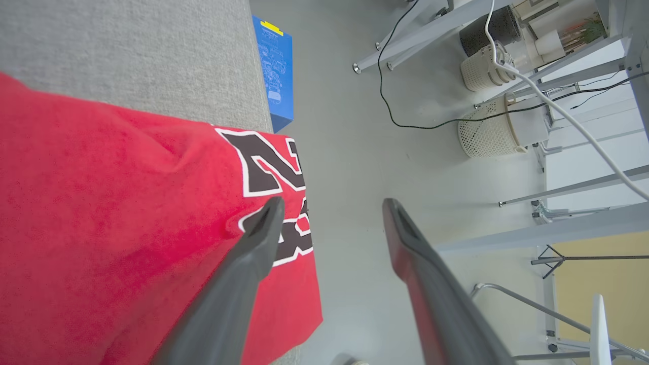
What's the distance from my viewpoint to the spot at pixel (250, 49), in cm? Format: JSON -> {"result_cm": 22.3}
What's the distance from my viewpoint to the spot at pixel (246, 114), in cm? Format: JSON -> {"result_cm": 20.6}
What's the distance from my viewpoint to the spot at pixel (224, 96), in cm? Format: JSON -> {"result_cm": 19.5}
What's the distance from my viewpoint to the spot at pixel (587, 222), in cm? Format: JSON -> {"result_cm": 51.4}
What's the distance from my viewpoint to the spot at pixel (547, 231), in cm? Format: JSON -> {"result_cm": 59.1}
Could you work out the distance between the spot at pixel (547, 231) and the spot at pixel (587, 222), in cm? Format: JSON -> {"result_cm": 8.7}
